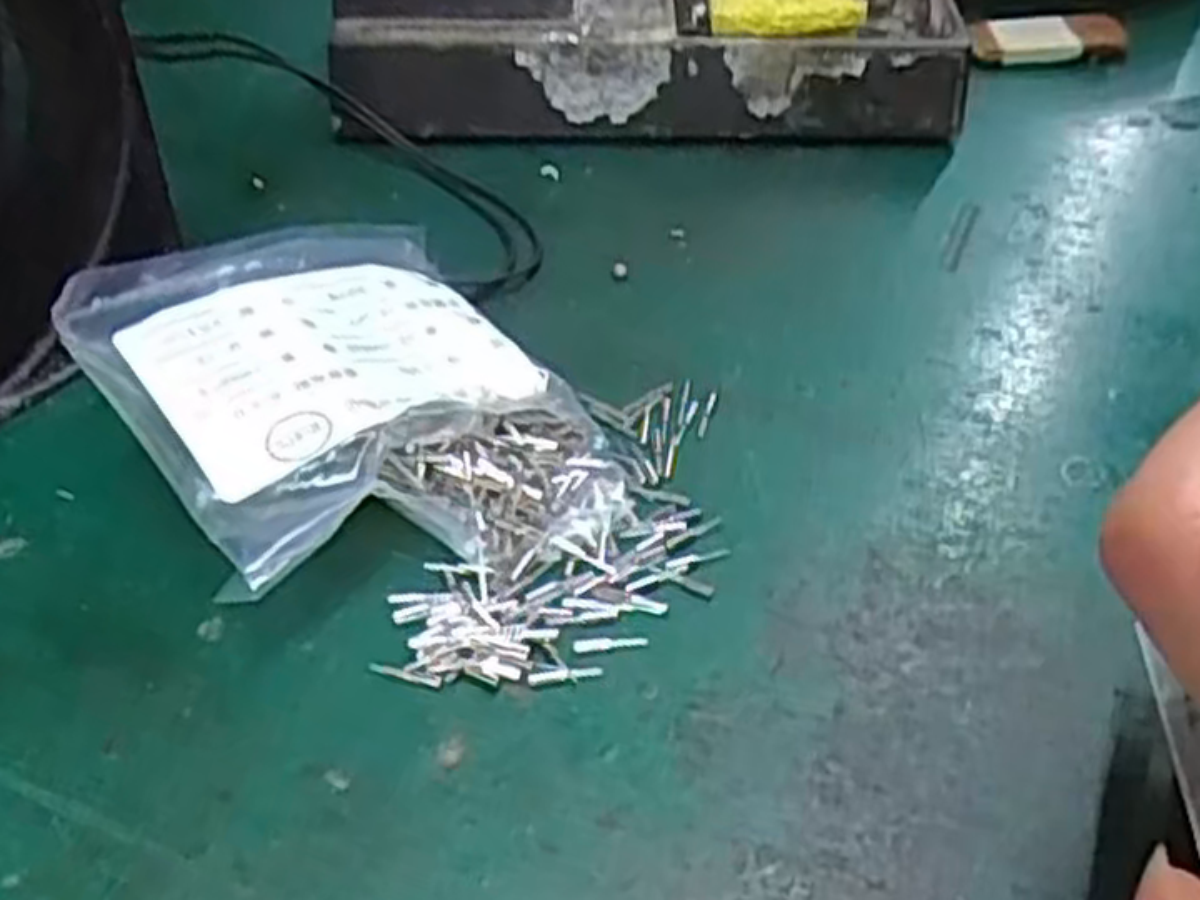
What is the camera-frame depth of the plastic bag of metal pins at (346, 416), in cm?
22.7
